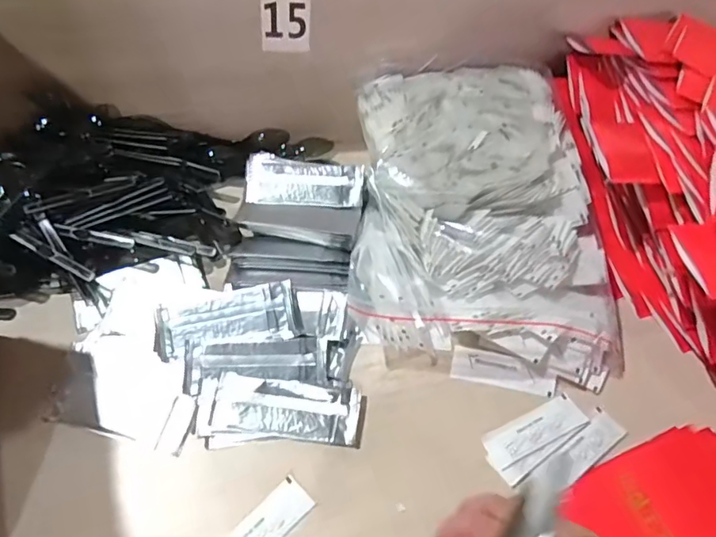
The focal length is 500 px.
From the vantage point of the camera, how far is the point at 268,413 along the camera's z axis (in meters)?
0.427

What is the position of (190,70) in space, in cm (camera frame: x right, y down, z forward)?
(-18.7, -22.2, 56.2)

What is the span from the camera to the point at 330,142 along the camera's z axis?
62.5 centimetres

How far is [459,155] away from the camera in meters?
0.500

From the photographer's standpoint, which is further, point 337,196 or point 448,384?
point 337,196

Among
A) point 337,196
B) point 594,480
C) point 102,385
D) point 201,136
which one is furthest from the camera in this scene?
point 201,136

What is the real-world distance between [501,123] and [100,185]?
1.351 feet

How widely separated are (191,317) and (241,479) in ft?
0.485

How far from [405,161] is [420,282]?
0.402 ft

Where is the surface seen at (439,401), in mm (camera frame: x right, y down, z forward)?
(73, 118, 446)

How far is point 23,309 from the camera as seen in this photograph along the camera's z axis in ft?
1.587

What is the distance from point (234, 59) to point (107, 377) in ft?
1.203

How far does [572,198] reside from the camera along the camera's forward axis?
19.36 inches

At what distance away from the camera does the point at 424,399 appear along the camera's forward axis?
44.8 cm

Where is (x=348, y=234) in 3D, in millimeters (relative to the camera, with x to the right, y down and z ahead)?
(-10, -33, 497)

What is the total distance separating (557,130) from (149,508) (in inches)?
20.50

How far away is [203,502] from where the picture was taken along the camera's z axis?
38.9cm

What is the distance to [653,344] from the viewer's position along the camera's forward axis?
1.580 ft

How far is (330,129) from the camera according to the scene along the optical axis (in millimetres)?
620

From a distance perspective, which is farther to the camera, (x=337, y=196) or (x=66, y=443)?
(x=337, y=196)

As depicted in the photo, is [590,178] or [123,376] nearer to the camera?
[123,376]

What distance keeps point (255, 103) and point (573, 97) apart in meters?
0.364

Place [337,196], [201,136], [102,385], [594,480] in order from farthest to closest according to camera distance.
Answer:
[201,136]
[337,196]
[102,385]
[594,480]
